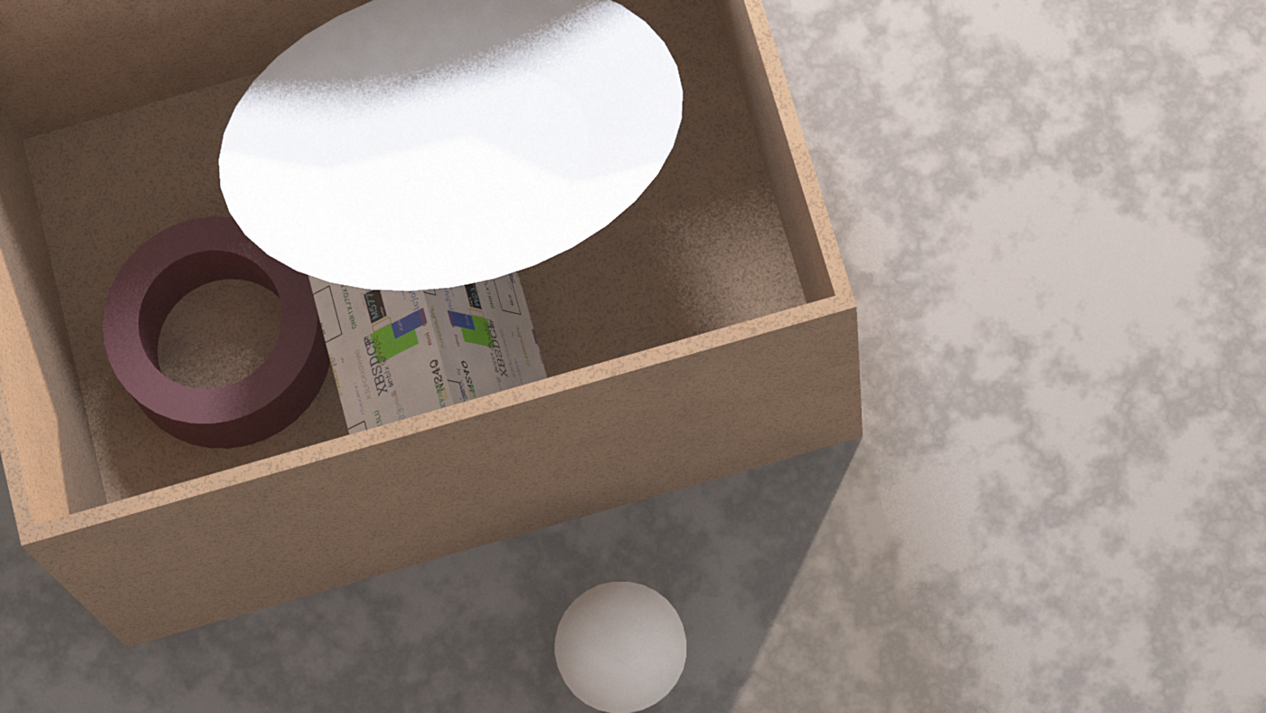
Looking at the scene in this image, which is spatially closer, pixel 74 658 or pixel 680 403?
pixel 680 403

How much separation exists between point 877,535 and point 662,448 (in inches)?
5.39

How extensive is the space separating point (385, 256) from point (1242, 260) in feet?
1.53

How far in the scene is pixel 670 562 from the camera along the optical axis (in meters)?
1.76

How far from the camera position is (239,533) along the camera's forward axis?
1632 mm

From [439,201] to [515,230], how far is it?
0.161ft

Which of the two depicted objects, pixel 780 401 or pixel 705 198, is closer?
pixel 780 401

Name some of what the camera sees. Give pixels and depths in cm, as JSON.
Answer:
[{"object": "ball", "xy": [620, 647], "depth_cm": 167.9}]

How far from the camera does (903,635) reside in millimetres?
1737

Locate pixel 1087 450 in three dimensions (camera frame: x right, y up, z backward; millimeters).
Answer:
(236, -49, -1758)

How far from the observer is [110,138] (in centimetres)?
184.9

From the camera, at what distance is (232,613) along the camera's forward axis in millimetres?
1760

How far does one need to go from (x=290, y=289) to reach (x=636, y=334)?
0.18m

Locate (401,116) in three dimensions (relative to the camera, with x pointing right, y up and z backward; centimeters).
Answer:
(-11.7, 12.1, -170.6)

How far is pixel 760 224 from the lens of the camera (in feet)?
5.92

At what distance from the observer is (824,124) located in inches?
71.77

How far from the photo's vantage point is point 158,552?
63.98 inches
